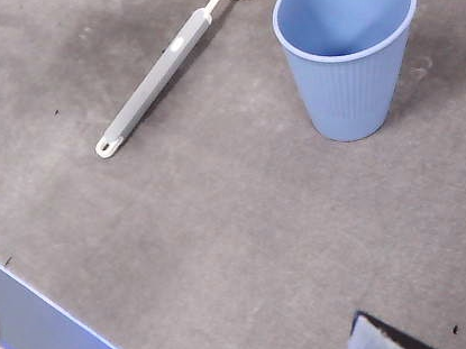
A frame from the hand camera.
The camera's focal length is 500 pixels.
If the gripper closed right now aiming at the cup, on which side of the gripper, from the camera's view, would the cup be left behind, left or right?
Right.
Poking the cup so it moves toward the image's vertical centre line: right or left side?
Right.
